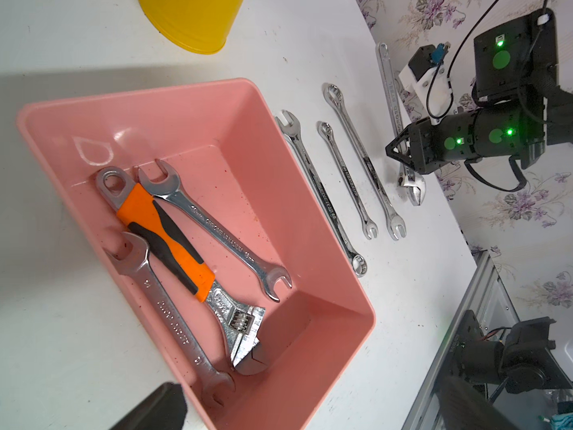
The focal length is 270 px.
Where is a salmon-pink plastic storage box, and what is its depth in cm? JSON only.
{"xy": [207, 126], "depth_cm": 25.0}
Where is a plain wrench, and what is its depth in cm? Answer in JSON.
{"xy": [291, 130], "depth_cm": 36.0}
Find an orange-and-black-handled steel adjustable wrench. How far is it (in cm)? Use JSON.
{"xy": [135, 206], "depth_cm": 21.5}
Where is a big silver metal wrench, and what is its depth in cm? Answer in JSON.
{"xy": [334, 96], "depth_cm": 43.3}
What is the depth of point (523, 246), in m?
0.638
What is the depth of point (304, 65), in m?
0.407
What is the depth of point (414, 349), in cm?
41.8
